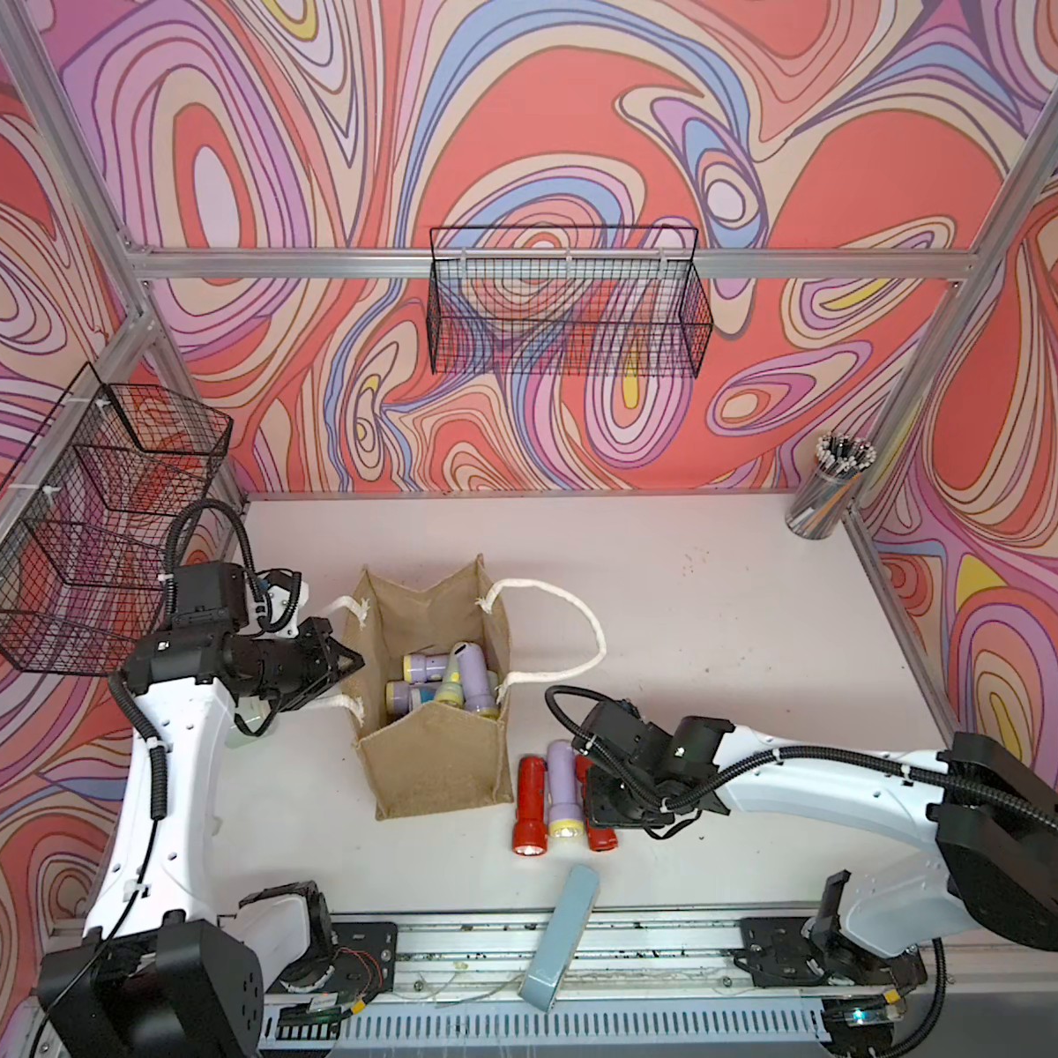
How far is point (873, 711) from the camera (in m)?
0.96
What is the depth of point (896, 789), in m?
0.47
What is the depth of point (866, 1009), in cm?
72.7
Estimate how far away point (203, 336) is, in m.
1.00
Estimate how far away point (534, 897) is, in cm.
79.0
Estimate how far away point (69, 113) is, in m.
0.77
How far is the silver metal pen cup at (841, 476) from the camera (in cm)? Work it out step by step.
Actual size ~ 13.8 cm
Edges: (834, 517), (848, 435)
Size in the image = sqrt((848 - 834)**2 + (517 - 435)**2) = 83 px
Focal length ~ 650 px
Distance from the camera = focal length * actual size / size in the image = 650 * 13.8 / 83 = 108.1 cm
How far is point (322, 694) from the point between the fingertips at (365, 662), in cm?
7.8
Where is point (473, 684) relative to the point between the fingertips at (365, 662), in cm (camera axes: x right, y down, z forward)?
12.1, 4.4, 9.1
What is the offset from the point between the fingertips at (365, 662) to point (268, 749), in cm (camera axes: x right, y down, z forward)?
-17.5, 14.9, 15.7
